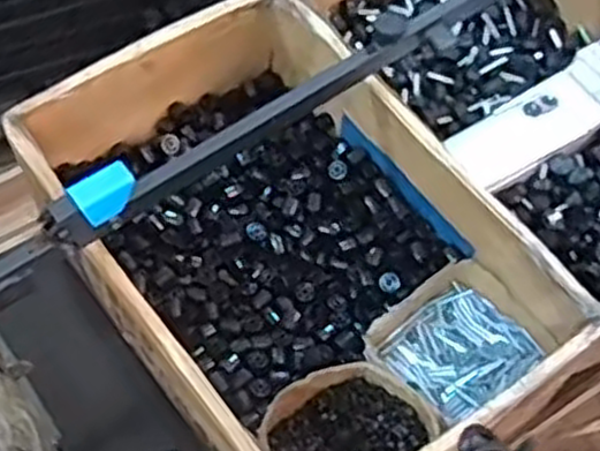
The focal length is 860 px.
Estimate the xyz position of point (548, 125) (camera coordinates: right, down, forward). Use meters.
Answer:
(0.281, -0.108, 1.004)

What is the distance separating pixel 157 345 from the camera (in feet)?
2.421

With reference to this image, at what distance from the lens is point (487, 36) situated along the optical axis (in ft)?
3.701

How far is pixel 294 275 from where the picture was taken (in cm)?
92.6

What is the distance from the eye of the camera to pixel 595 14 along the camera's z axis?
1.078 m

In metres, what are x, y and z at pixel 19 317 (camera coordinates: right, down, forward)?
(-0.324, 0.109, 0.974)

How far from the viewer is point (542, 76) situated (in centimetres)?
108.8

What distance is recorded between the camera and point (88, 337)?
0.999m

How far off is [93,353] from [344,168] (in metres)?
0.364

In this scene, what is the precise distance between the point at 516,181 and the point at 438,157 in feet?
0.537

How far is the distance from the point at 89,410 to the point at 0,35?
102.8 cm

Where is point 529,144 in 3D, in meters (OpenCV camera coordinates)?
(0.257, -0.086, 0.994)

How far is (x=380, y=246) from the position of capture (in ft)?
3.059

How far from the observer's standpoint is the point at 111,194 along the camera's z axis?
2.419 feet

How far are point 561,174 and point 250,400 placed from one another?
43.8cm

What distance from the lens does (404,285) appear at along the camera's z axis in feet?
2.975

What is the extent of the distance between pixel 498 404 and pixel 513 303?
0.187m
